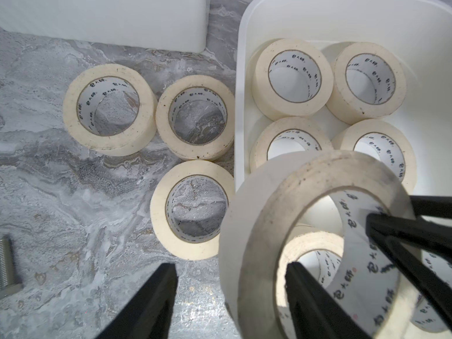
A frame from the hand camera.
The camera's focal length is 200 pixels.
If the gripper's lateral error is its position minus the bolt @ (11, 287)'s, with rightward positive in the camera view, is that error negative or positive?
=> positive
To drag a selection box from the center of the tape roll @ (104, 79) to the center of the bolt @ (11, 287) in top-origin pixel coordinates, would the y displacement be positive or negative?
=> positive
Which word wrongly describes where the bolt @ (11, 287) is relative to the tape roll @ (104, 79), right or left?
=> right
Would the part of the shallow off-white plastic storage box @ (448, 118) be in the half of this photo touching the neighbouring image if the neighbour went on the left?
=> no
